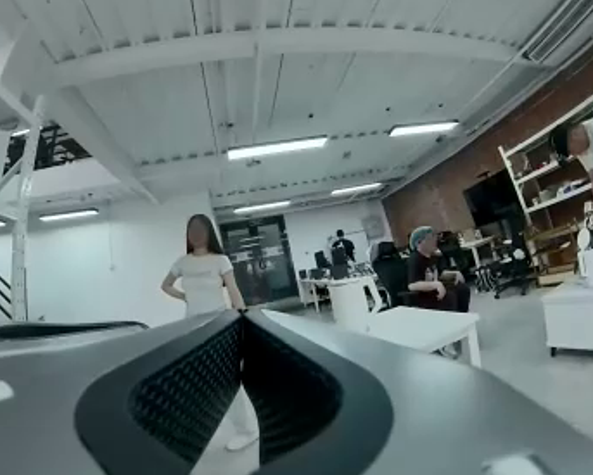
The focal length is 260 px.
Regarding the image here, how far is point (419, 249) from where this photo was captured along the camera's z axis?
101.17 inches

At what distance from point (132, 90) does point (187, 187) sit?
2.540 metres

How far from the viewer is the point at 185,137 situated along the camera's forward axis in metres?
2.840

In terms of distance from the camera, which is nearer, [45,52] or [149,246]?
[45,52]

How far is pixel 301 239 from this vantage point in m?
5.424

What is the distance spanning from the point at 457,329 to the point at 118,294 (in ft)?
15.195

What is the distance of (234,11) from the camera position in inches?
53.26

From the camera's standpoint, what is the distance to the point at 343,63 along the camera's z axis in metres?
2.174

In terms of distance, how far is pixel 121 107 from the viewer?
1992 mm

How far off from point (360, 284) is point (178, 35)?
1993mm

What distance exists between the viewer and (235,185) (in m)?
4.785

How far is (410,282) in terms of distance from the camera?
2512 millimetres

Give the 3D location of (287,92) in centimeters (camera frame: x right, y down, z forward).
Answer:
(-5.3, -149.2, 245.4)

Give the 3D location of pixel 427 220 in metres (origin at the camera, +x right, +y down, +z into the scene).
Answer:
(2.926, -0.308, 5.722)

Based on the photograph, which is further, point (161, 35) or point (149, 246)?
point (149, 246)

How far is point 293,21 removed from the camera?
5.179ft

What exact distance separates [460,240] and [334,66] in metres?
4.058

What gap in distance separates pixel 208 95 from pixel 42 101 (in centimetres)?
170.6

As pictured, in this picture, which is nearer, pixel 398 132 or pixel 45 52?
pixel 45 52

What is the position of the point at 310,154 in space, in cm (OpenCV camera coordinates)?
(25.0, -134.5, 417.5)

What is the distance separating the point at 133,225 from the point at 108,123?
2.323 metres

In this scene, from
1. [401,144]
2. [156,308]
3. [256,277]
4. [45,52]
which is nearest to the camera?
[45,52]

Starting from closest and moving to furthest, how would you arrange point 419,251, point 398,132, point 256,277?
point 419,251 < point 398,132 < point 256,277
